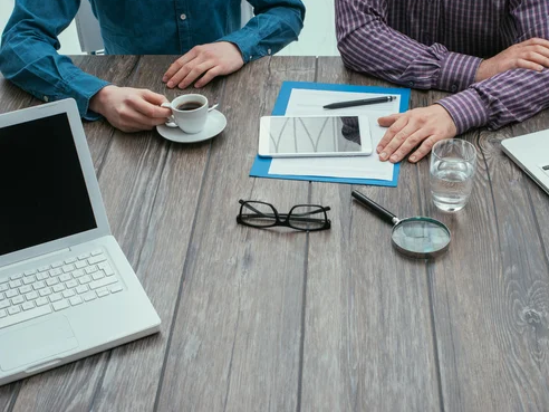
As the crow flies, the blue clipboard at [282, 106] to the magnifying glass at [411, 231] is 0.4 m.
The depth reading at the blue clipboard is 2.0 m.
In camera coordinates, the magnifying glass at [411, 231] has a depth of 1.7 m.
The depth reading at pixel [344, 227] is 1.7 m.
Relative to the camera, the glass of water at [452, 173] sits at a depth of 1.7 m.
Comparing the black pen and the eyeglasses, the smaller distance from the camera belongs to the eyeglasses.
